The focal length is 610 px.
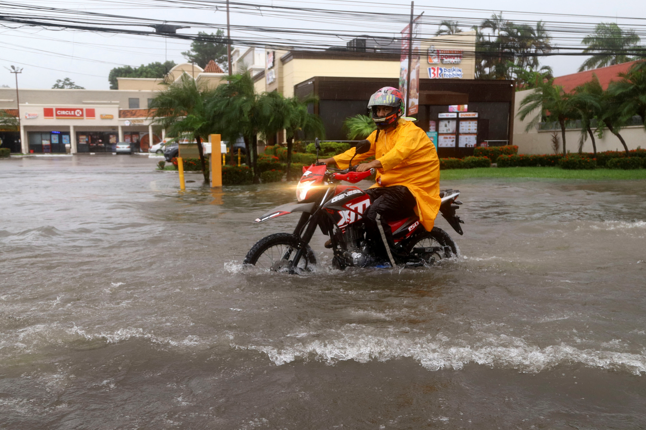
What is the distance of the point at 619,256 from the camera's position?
7.12m

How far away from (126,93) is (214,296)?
65.7 m

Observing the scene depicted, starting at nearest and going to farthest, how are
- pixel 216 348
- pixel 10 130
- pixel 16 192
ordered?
pixel 216 348 → pixel 16 192 → pixel 10 130

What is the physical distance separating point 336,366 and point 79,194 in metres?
13.7

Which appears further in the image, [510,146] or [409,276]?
[510,146]

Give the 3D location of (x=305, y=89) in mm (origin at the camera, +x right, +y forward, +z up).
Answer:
(-916, 31217, 6443)

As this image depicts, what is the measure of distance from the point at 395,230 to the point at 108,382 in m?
3.33

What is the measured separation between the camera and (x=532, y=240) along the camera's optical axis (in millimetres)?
8418

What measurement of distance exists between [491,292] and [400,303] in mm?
940

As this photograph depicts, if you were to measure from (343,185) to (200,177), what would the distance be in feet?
62.2

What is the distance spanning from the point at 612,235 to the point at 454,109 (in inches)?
834

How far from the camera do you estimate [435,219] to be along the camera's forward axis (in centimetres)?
819

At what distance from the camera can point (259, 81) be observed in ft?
144

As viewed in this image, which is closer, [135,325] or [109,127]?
[135,325]

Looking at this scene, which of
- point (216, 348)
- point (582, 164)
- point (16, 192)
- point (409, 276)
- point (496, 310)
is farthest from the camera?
point (582, 164)

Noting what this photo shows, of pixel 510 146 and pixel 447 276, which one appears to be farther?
pixel 510 146

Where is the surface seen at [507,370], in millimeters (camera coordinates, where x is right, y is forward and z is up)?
(1097, 3644, -929)

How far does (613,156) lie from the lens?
24.9m

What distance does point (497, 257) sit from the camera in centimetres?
714

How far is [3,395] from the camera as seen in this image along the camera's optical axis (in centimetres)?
330

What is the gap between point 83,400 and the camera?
326 cm

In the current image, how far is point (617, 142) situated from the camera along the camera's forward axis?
2943 cm

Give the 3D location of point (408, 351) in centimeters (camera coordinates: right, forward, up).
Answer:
(56, 397, -89)
